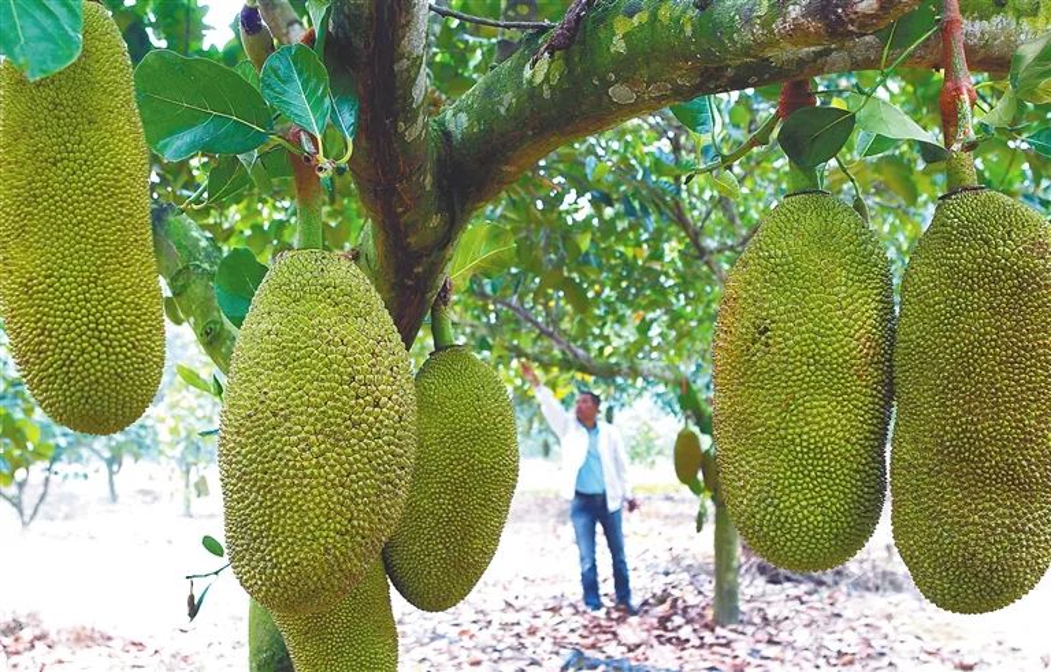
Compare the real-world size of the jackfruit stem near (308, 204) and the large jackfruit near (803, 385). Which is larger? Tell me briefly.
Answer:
Going with the large jackfruit.
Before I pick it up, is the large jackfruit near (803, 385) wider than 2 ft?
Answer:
no
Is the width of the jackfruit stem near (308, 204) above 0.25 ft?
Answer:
no
